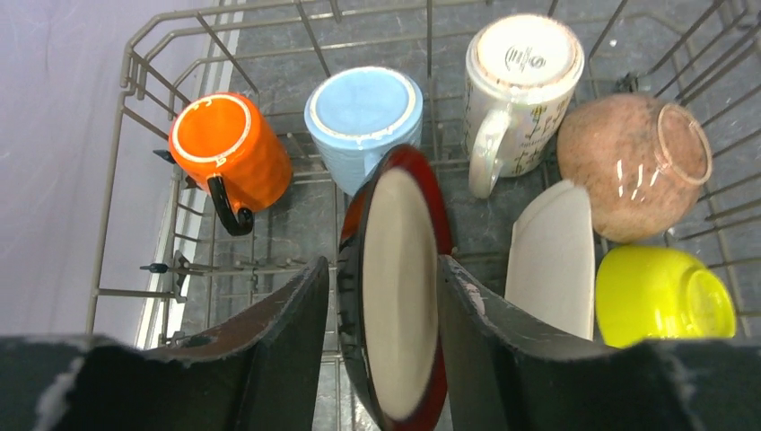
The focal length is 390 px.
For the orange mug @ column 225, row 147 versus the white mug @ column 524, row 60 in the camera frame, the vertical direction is down.
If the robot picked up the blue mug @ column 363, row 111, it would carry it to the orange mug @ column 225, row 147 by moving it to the left in the frame.
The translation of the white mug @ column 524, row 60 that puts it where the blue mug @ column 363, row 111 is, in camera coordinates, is 4.8 inches to the left, 1.1 inches down and 1.5 inches forward.
